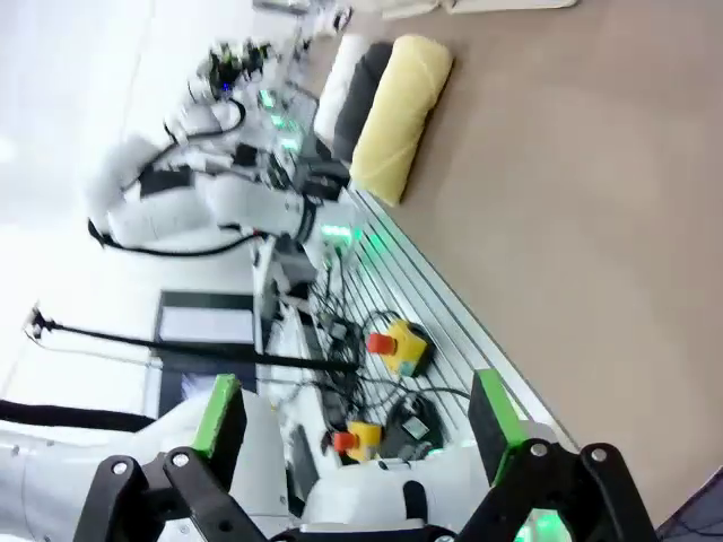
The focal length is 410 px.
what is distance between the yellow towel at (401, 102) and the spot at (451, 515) Straight line: 18.9 inches.
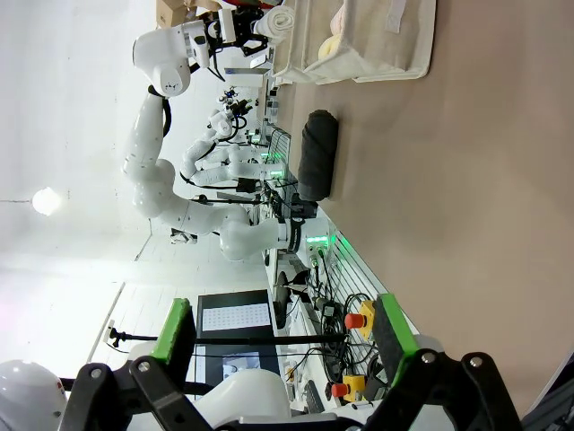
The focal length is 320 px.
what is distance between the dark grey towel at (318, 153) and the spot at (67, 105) Straight line: 199.2 inches.
